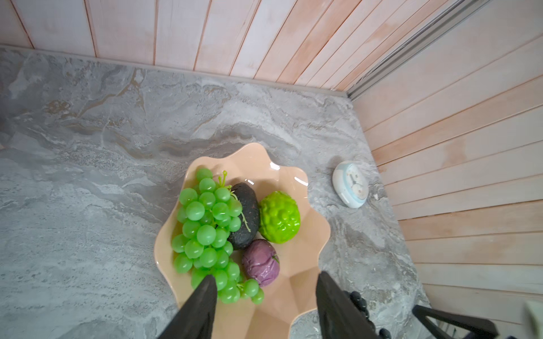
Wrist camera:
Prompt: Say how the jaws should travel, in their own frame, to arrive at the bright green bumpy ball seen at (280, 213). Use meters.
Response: right by 0.022 meters / down by 0.076 meters / forward by 0.152 meters

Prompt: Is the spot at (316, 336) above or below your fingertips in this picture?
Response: below

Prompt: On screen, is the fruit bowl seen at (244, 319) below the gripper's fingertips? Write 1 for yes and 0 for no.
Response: 1

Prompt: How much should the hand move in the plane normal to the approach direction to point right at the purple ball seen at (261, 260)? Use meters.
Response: left by 0.004 meters / down by 0.121 meters

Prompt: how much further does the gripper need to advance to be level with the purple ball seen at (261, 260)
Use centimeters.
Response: roughly 11.7 centimeters

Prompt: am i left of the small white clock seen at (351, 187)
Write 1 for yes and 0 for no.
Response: 1

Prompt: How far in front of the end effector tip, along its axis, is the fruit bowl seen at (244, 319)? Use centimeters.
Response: roughly 7.9 centimeters

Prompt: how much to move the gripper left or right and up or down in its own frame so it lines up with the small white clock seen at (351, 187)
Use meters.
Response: right by 0.211 meters / down by 0.144 meters

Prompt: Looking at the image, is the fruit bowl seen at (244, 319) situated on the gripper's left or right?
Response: left

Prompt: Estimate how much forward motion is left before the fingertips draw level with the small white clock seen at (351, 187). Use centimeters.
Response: roughly 33.3 centimeters

